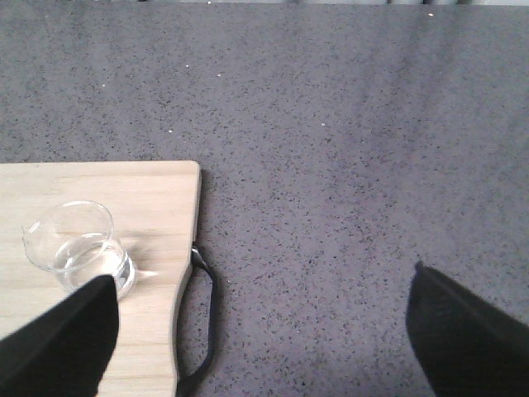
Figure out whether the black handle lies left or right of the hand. Left.
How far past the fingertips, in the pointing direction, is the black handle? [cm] About 9.2 centimetres.
